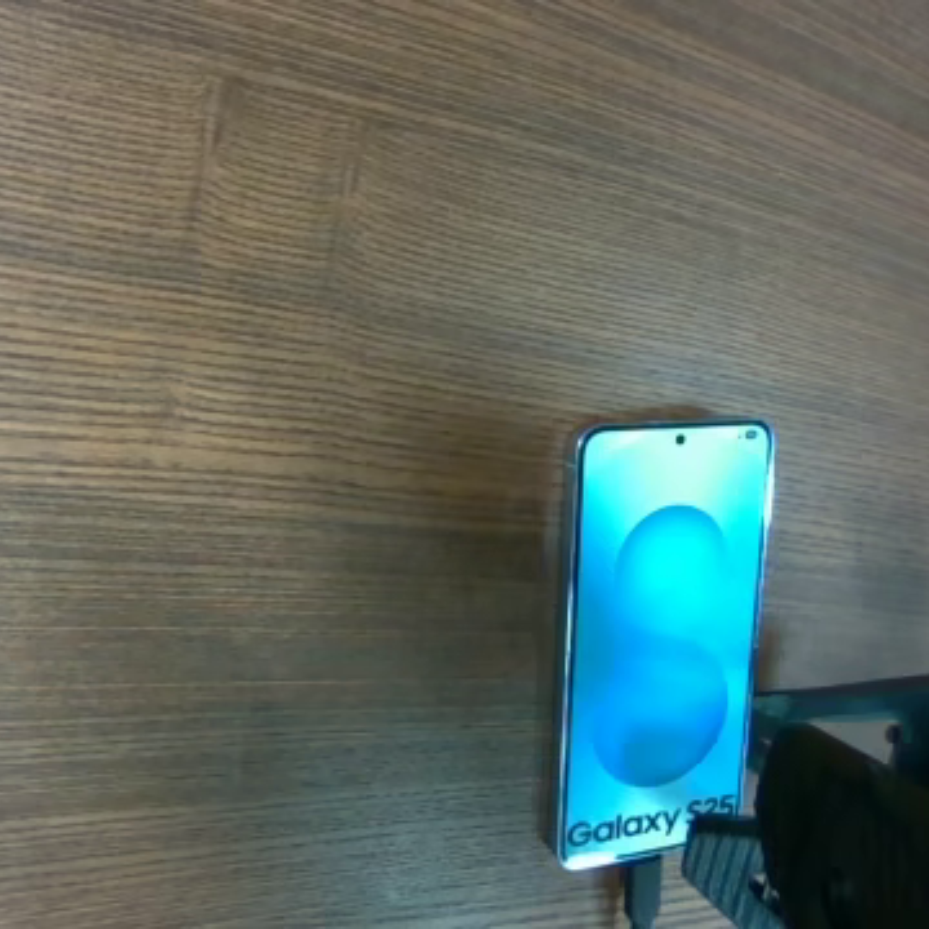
(1) How much do the fingers need to go left or right to get in line with the phone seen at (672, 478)?
Solution: 95 mm right.
(2) I need the approach-axis distance from the fingertips to the phone.
Solution: 161 mm.
